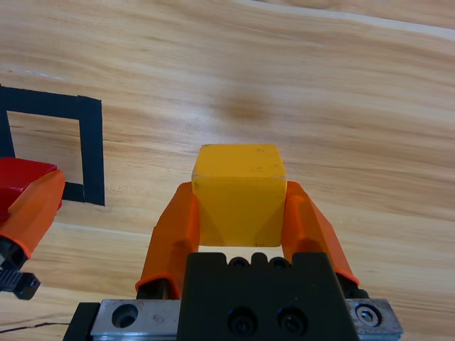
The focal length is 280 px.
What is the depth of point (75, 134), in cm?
24.3
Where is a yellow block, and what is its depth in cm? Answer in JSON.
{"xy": [239, 179], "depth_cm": 12.2}
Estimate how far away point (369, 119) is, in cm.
23.0
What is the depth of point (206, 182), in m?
0.123
